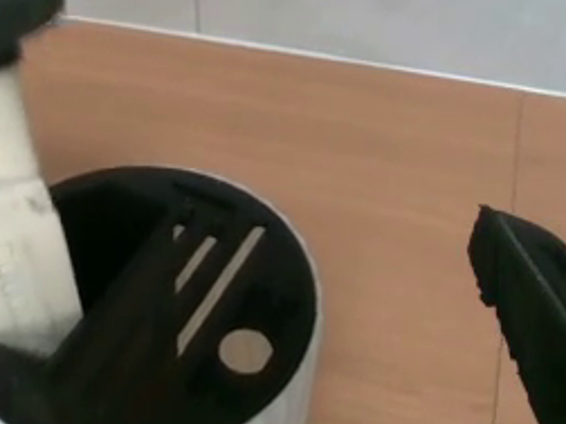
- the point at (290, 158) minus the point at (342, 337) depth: 138mm
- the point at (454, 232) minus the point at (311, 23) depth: -102mm
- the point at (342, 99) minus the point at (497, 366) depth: 188mm
